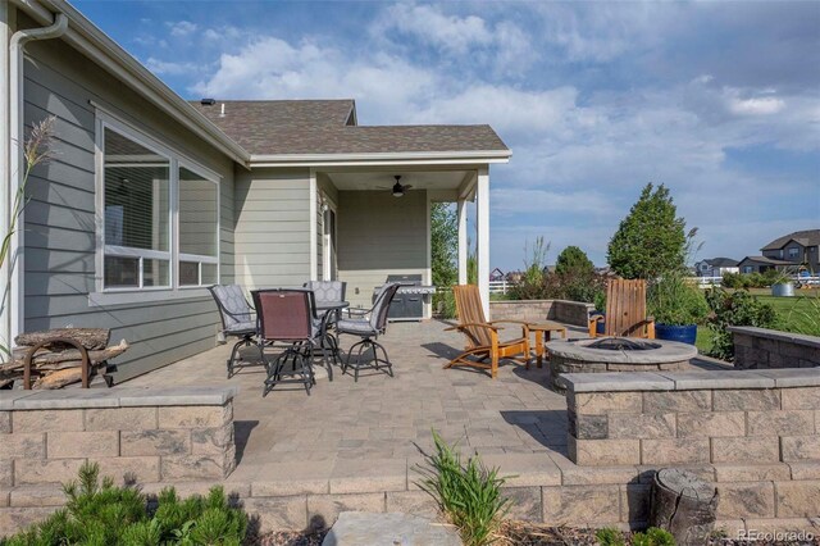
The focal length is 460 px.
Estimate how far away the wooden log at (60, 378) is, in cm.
277.0
